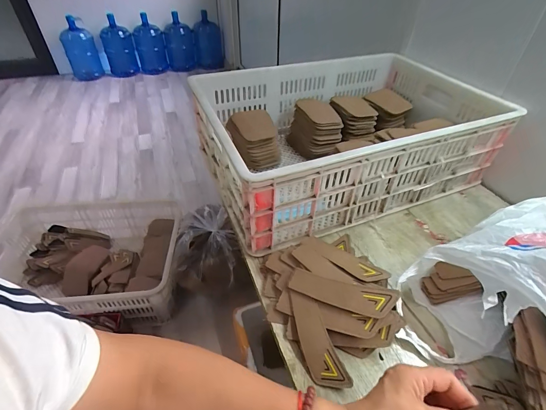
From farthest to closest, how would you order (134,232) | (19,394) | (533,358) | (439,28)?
(134,232) > (439,28) > (533,358) > (19,394)

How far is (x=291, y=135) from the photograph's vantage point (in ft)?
2.79

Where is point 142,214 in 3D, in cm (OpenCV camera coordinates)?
(-55.6, 4.0, 127.9)

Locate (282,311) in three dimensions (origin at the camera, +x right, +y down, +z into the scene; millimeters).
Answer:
(14, 165, 462)

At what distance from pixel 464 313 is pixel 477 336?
38 mm

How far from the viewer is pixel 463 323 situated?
1.517ft

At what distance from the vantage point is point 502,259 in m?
0.38

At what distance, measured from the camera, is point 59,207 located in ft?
4.14

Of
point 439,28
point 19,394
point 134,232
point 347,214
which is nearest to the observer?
point 19,394

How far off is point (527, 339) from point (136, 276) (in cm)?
107.9

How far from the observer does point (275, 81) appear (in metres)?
0.83

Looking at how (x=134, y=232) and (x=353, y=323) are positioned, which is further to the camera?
(x=134, y=232)

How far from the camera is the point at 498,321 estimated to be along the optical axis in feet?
1.49

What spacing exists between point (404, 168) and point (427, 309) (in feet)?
0.85

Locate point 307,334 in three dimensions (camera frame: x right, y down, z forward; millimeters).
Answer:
(50, 186, 430)

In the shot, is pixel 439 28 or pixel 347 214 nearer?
pixel 347 214

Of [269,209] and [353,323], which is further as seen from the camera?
[269,209]

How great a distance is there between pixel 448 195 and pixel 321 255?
397 mm

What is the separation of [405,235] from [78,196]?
1.90 meters

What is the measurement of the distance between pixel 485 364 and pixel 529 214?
249mm

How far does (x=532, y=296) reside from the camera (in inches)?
13.65

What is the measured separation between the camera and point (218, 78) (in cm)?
76.0

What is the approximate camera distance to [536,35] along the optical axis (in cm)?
59.7
